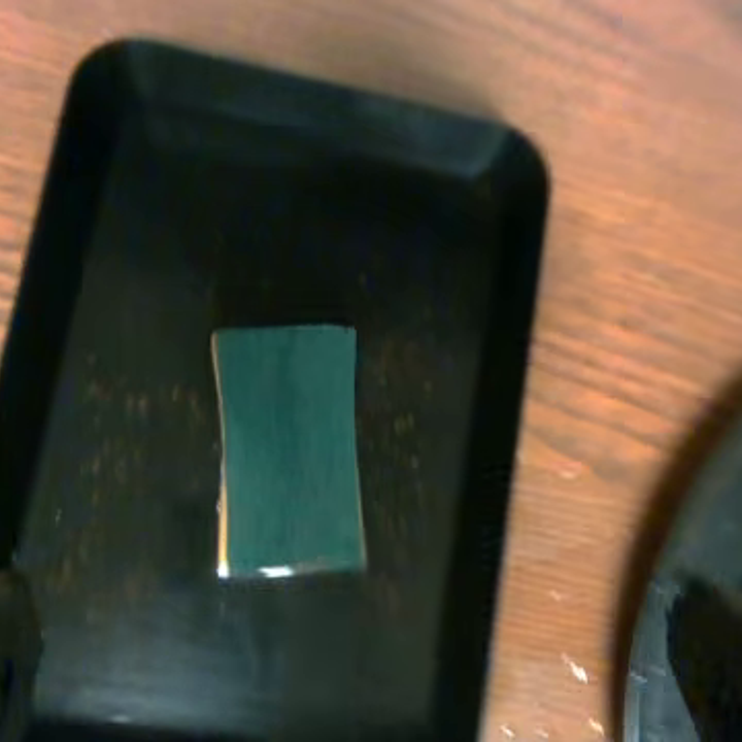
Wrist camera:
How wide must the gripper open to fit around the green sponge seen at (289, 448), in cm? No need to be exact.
5
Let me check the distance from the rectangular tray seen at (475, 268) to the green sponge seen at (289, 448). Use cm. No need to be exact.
12
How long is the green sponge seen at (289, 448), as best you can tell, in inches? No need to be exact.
4
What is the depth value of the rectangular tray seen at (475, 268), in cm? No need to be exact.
30
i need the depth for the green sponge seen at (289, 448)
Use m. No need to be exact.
0.24
